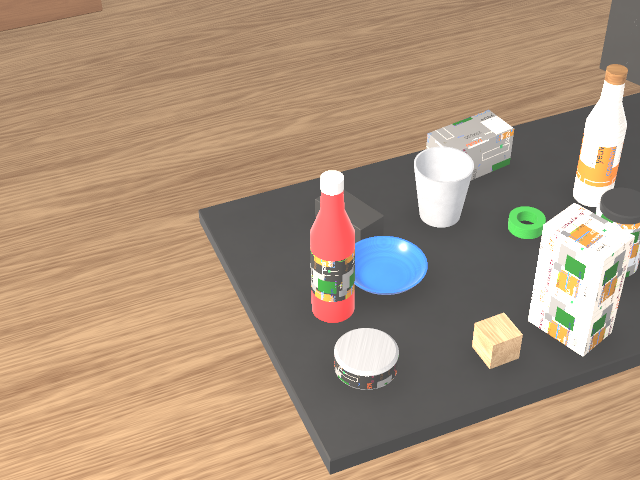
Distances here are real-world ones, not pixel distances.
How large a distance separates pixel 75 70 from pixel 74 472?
1489 mm

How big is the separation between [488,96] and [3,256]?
55.58 inches

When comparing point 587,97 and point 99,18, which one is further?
point 99,18

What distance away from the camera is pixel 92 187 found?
2722mm

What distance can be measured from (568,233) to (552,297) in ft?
0.36

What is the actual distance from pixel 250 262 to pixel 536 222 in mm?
435

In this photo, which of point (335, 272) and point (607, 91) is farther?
point (607, 91)

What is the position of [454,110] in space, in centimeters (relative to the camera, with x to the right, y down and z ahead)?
(37.9, -36.5, 296.6)

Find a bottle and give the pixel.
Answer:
(332, 253)

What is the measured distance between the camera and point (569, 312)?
1.38m

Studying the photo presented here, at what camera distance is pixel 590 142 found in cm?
157.5

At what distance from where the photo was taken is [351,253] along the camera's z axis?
1392mm

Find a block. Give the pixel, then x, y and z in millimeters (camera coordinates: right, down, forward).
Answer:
(497,340), at (231, 131, 1367)

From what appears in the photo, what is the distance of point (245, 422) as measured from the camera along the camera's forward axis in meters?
2.13

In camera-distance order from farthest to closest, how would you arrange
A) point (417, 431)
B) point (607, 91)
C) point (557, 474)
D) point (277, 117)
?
point (277, 117)
point (557, 474)
point (607, 91)
point (417, 431)

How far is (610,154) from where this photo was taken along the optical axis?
1575 millimetres

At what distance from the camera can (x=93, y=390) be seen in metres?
2.20

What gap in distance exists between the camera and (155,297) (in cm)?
241.0

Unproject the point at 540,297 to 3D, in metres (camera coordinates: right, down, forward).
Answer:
(0.296, 0.077, 1.413)
